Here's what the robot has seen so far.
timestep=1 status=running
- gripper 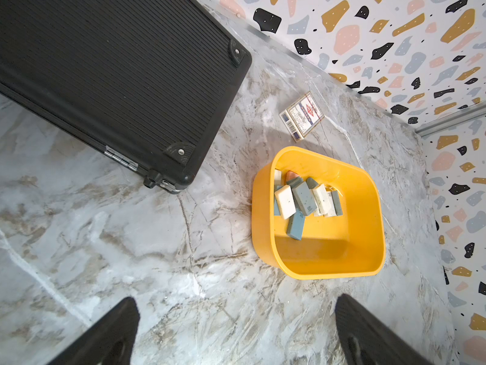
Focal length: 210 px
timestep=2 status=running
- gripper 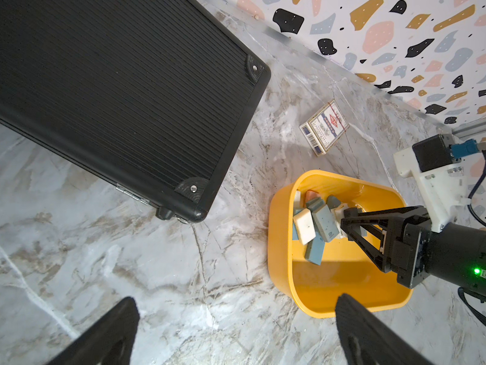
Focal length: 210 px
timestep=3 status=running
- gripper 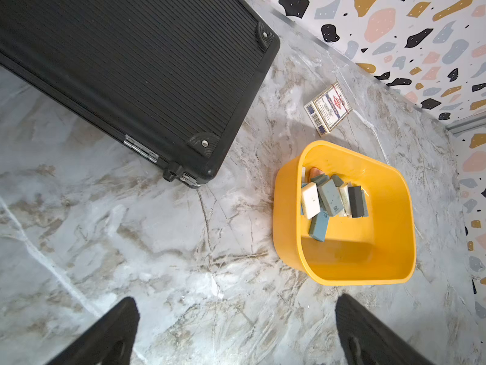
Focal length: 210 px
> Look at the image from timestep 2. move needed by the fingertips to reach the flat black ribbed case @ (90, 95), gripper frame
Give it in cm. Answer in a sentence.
In the tool frame, the flat black ribbed case @ (90, 95) is offset from the fingertips by 12 cm to the left, 8 cm up and 13 cm forward.
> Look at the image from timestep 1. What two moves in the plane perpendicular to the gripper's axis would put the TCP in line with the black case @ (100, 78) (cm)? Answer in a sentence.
You point straight at the black case @ (100, 78) after moving 12 cm to the left and 9 cm up.
